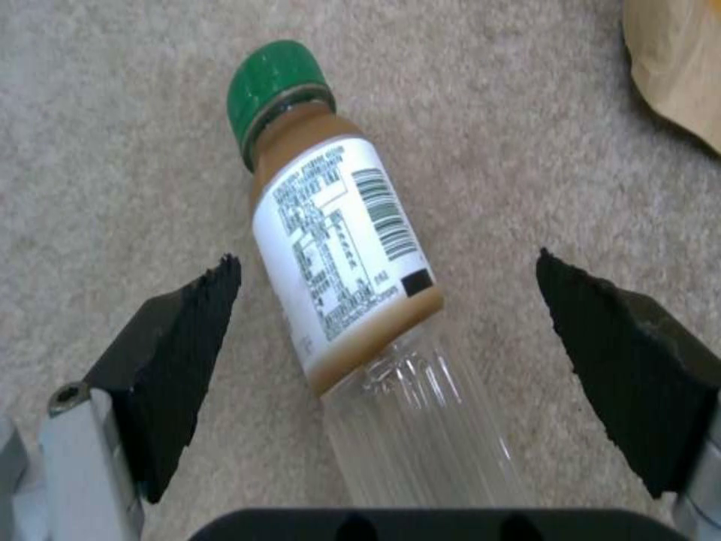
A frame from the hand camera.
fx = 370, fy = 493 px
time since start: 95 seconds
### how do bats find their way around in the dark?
most bats make high-pitched sounds and listen for the echoes.

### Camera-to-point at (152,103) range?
Approximately 17.5 centimetres.

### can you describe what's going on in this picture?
a clear plastic bottle with a green cap and a brown and white label is lying on a beige carpet. two black gripper fingers sit on either side of it, and part of a tan object shows in the top right corner.

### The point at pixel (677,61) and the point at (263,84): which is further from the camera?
The point at pixel (677,61).

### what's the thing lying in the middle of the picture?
a plastic bottle

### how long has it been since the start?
95 seconds

